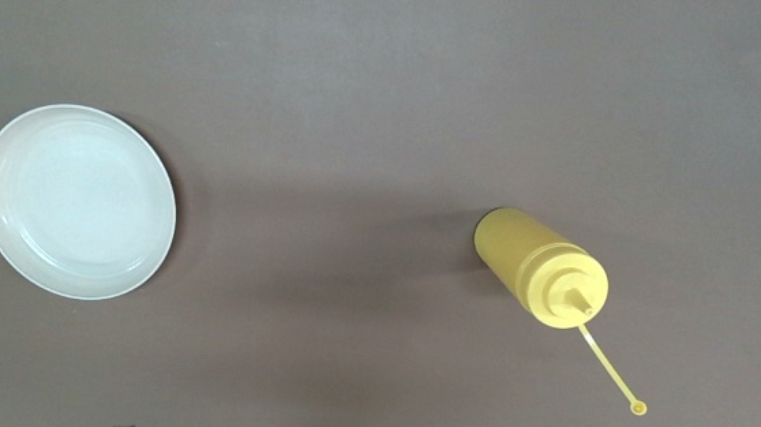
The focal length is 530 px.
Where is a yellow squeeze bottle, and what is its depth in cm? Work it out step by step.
Position in the image: (557, 283)
Opposite edges: (553, 326), (604, 273)
Size in pixels = √((604 - 553)² + (326 - 273)²) = 74 px
Physical size ≈ 5.4 cm
Depth = focal length × physical size / size in pixels = 530 × 5.4 / 74 = 38.7 cm
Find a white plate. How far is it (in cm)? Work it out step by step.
Position in the image: (78, 209)
Opposite edges: (77, 105), (77, 298)
Size in pixels = 298 - 105 = 193 px
Physical size ≈ 19.8 cm
Depth = focal length × physical size / size in pixels = 530 × 19.8 / 193 = 54.4 cm
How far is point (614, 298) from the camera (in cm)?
56.9
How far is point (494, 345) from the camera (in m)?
0.59
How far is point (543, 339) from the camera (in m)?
0.58
